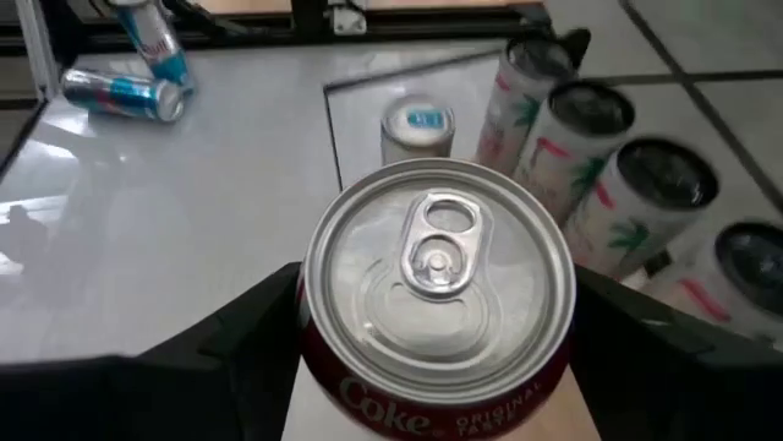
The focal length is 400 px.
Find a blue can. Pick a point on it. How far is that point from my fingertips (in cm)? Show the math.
Where the fingertips would meet: at (427, 287), depth ~ 10.9 cm
Blue can: at (126, 96), depth ~ 49.0 cm
Forward = object depth - fingertip depth = 49.0 - 10.9 = 38.1 cm
Right of the fingertips ~ -33.7 cm
Down from the fingertips ~ -17.3 cm
Distance = sqrt(forward**2 + right**2 + down**2) = sqrt(38.1**2 + (-33.7)**2 + (-17.3)**2) = 53.7 cm
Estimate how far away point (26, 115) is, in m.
0.54
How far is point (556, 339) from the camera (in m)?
0.07
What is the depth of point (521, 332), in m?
0.08
